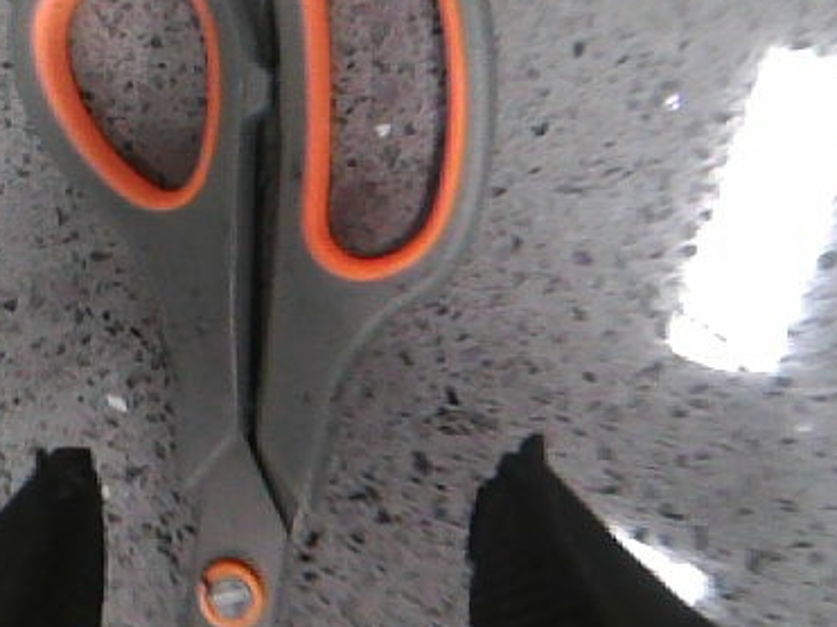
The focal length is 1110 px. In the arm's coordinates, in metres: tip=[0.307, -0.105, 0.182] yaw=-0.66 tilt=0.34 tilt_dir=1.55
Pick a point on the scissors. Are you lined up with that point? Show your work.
Scissors: pixel (265, 328)
Where the gripper would land: (367, 385)
Offset right in the picture ~ -0.015 m
Offset up in the picture ~ 0.010 m
Picture right, in the arm's axes = (cos(yaw), sin(yaw)) = (cos(-0.66), sin(-0.66)) = (0.790, -0.613)
Picture up, in the arm's axes = (-sin(yaw), cos(yaw)) = (0.613, 0.790)
Move = offset right * picture right + offset up * picture up = -0.015 * (0.790, -0.613) + 0.010 * (0.613, 0.790) = (-0.006, 0.017) m
Target = tip + move = (0.307, -0.105) + (-0.006, 0.017) = (0.301, -0.088) m
Distance to move = sqrt((-0.006)**2 + 0.017**2) = 0.018 m
Lined up (within 0.02 m)? 0.018 < 0.02, so yes
